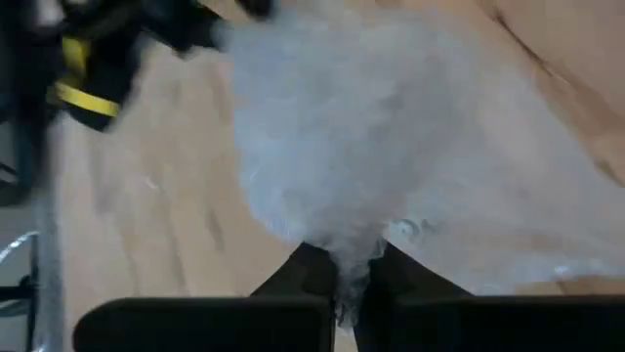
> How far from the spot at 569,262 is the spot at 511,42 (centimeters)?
As the crow flies, the spot at 511,42 to the spot at 569,262 is 16.0 centimeters.
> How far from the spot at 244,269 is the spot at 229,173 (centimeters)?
As the crow flies, the spot at 229,173 to the spot at 244,269 is 8.4 centimeters.
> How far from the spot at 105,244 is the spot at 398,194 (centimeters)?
As the crow flies, the spot at 398,194 to the spot at 105,244 is 27.8 centimeters.
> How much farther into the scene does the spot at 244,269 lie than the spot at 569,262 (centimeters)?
The range offset of the spot at 244,269 beyond the spot at 569,262 is 6.4 centimeters.
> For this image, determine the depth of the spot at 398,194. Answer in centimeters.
The depth at the spot at 398,194 is 23.0 centimeters.
